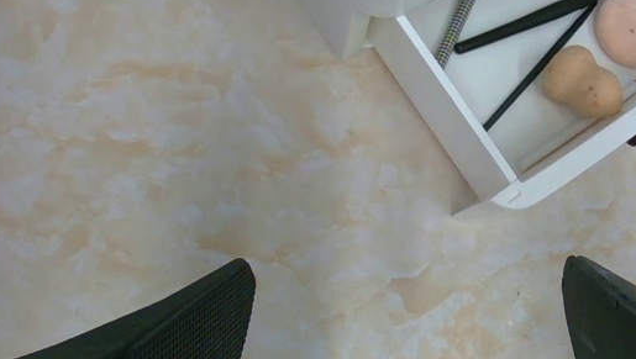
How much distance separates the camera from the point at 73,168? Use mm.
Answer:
350mm
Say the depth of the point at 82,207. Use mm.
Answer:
346mm
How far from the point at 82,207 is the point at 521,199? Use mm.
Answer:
259mm
